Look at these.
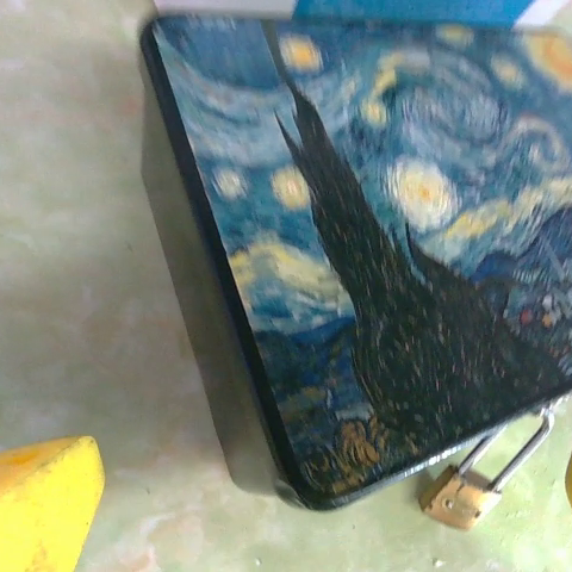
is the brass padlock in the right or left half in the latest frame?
right
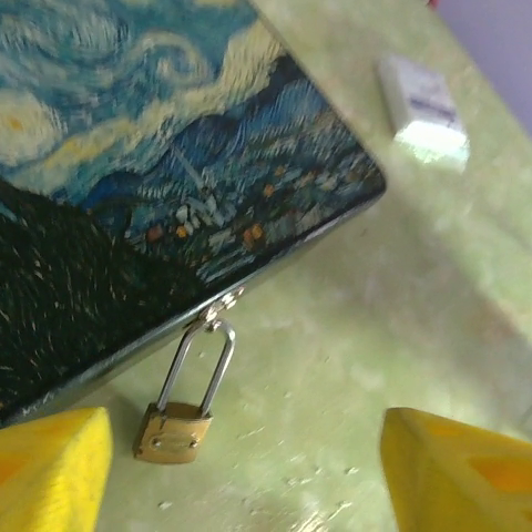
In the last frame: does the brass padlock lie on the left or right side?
left
